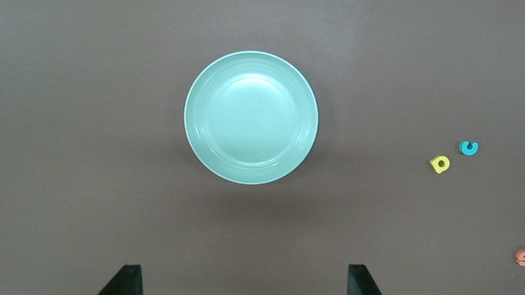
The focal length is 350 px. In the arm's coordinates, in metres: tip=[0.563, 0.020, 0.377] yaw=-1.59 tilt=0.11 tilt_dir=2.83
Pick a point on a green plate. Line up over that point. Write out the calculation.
Green plate: at (252, 118)
Going straight down, the gripper lands at: (269, 132)
Error right in the picture ≈ -0.026 m
Error up in the picture ≈ 0.022 m
Picture right, in the arm's axes = (cos(yaw), sin(yaw)) = (cos(-1.59), sin(-1.59)) = (-0.019, -1.000)
Picture up, in the arm's axes = (-sin(yaw), cos(yaw)) = (1.000, -0.019)
Move = error right × picture right + error up × picture up = -0.026 × (-0.019, -1.000) + 0.022 × (1.000, -0.019) = (0.022, 0.026) m
Target = tip + move = (0.563, 0.020) + (0.022, 0.026) = (0.585, 0.046) m
Distance to move = √(0.022² + 0.026²) = 0.034 m
Lined up already (within 0.02 m)? 0.034 ≥ 0.02, so no
